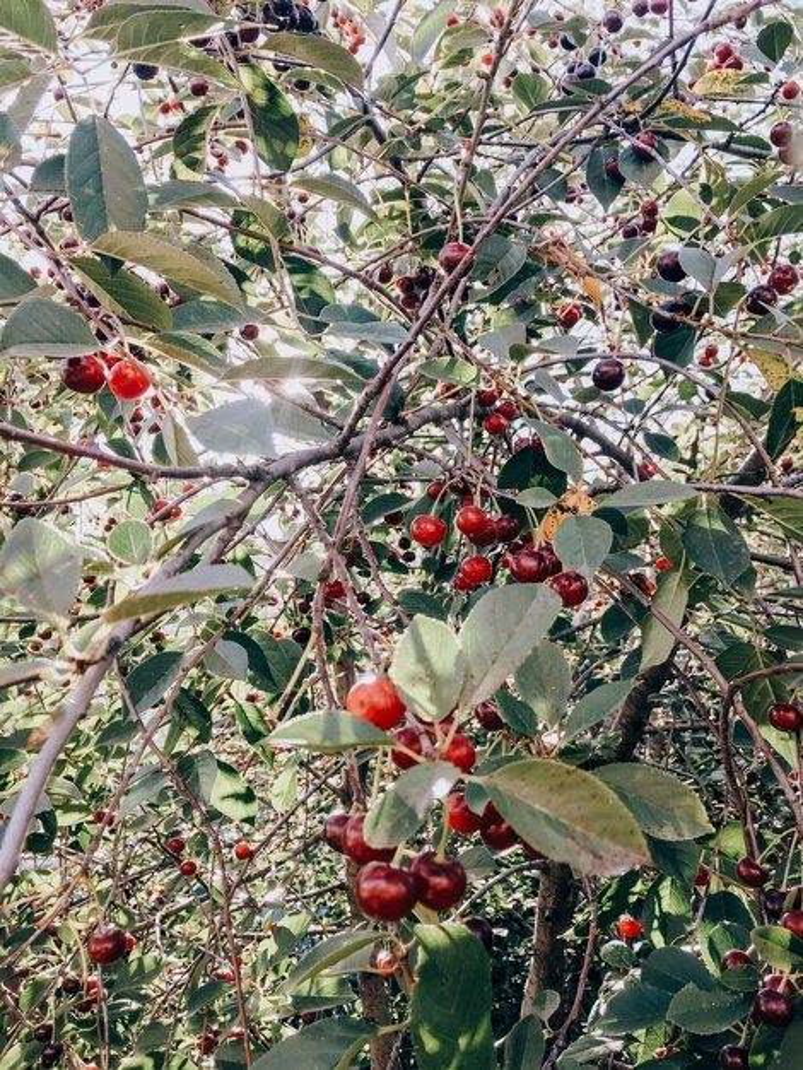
Question: What's the depth of the ripe cherry near (386, 891) in this frame?
(1) 0.320m
(2) 0.583m
(3) 0.175m
(4) 1.064m
Answer: 1

Question: Give me the depth of the green leaf near (568, 816).
(1) 0.066m
(2) 0.296m
(3) 0.140m
(4) 0.626m
Answer: 2

Question: Let me know the depth of the cluster of cherries near (515, 556).
(1) 1.027m
(2) 0.531m
Answer: 2

Question: Depth check: is the point at (140, 43) in front of the point at (19, 576) from the camera's point of view?
(1) Yes
(2) No
Answer: 2

Question: Range to the point at (378, 903)?
(1) 0.190m
(2) 0.321m
(3) 0.541m
Answer: 2

Question: What distance separates the point at (402, 886) from the camera?
(1) 0.076m
(2) 0.157m
(3) 0.037m
(4) 0.322m
Answer: 4

Question: how far apart the green leaf near (568, 816) and the cluster of cherries near (515, 556)
(1) 1.148m
(2) 0.685m
(3) 0.409m
(4) 0.245m
Answer: 4

